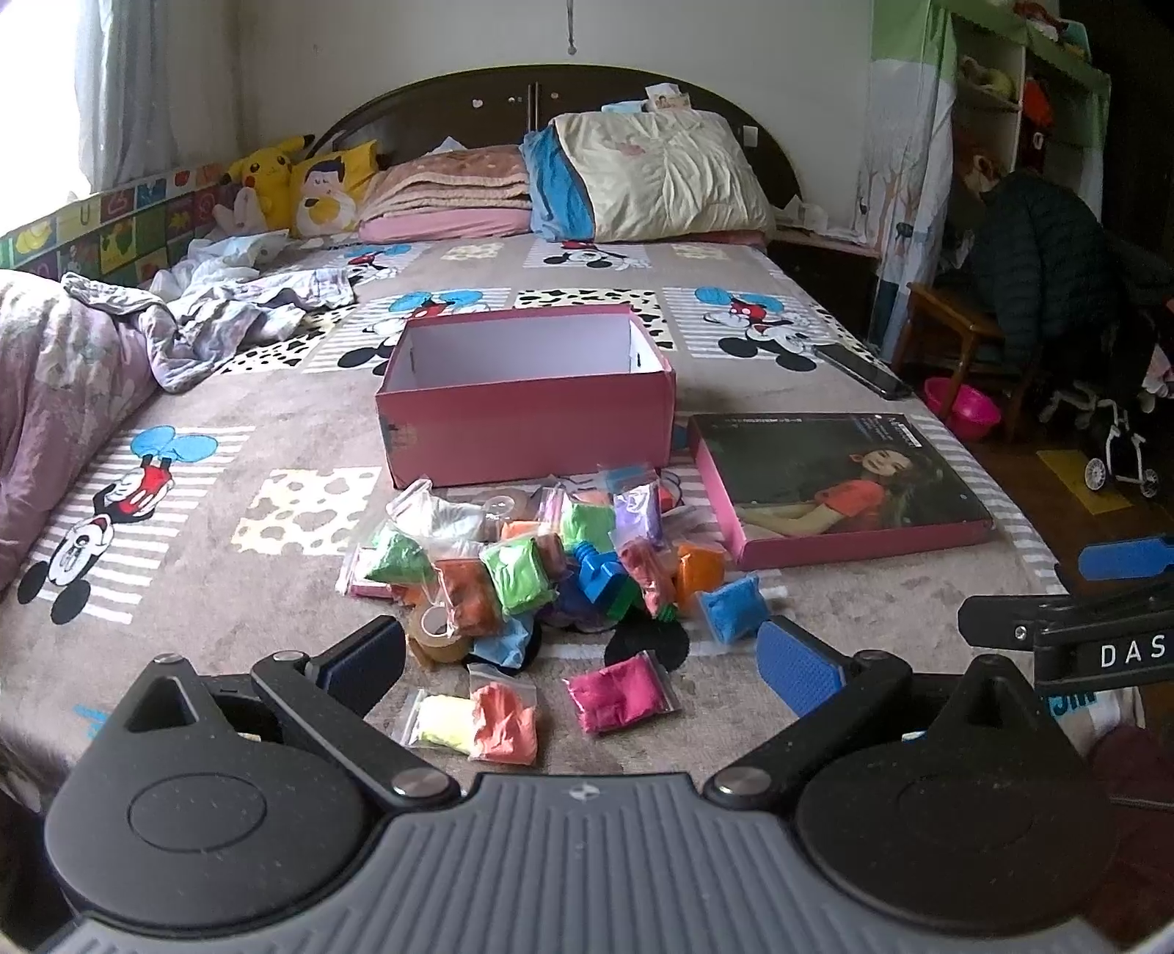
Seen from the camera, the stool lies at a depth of 141.2 centimetres.
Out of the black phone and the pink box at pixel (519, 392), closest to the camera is the pink box.
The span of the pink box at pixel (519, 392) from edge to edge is 27.3 centimetres.
